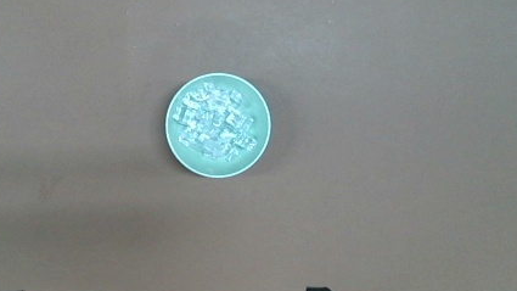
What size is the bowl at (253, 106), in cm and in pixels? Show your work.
Actual size ≈ 13.7 cm
Edges: (218, 73), (218, 177)
Size in the image = 177 − 73 = 104 px
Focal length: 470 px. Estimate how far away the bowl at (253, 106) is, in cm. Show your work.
Depth = focal length × actual size ÷ size in the image = 470 × 13.7 ÷ 104 = 61.9 cm
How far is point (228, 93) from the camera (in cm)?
63.0
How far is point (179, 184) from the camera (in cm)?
66.3
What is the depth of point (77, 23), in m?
0.644
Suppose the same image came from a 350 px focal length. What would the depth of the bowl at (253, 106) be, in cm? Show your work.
Depth = focal length × actual size ÷ size in the image = 350 × 13.7 ÷ 104 = 46.1 cm
